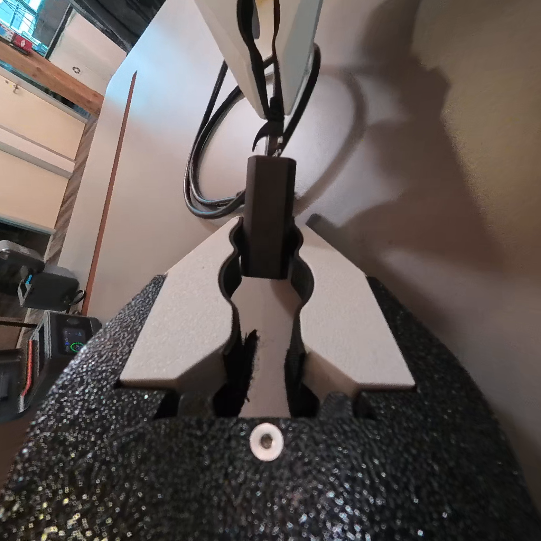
Report the point-to-point distance between the small black switch at pixel (269, 215) and pixel (324, 174). Give it in cm. Round it. Number only. -> 7
Guess how far the small black switch at pixel (269, 215) is from the lens. Give it in cm. Round it. Number only. -> 11
Does pixel (418, 70) fall at a range of less than 20 cm from the camera? -> Yes.
delta depth pixel (121, 13) vs pixel (324, 174), in cm? Round it. Number only. -> 134
I'd like the distance from the camera to pixel (133, 82). Give it in cm. Round it. Number only. -> 52
